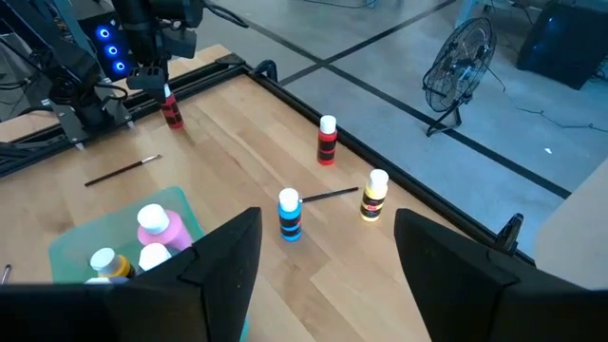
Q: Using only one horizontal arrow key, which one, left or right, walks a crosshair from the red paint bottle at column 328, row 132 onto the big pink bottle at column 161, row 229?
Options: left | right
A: left
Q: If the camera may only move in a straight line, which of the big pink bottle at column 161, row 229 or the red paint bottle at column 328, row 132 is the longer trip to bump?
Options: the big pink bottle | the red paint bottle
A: the red paint bottle
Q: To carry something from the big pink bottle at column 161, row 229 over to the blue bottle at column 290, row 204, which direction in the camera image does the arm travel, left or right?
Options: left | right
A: right
